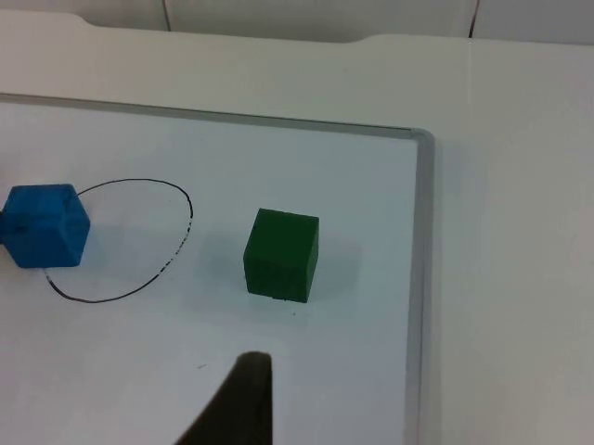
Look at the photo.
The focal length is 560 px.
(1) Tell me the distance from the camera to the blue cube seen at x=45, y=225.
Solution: 0.429 m
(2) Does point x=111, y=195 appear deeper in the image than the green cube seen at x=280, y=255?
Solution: yes
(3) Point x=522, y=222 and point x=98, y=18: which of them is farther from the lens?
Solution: point x=98, y=18
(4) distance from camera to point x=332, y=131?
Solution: 0.577 m
